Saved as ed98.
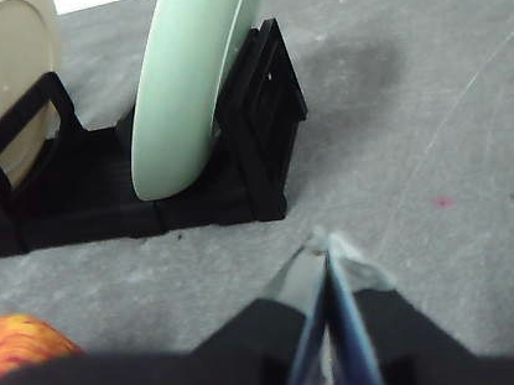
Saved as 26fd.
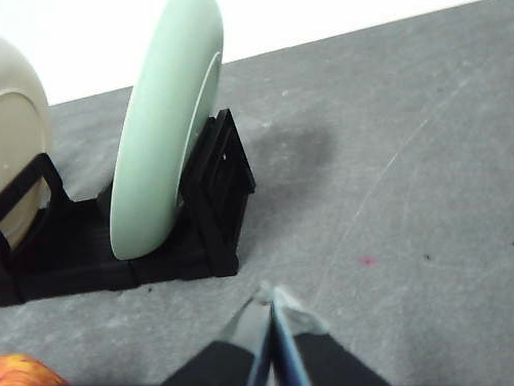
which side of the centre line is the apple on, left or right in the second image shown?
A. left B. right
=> A.
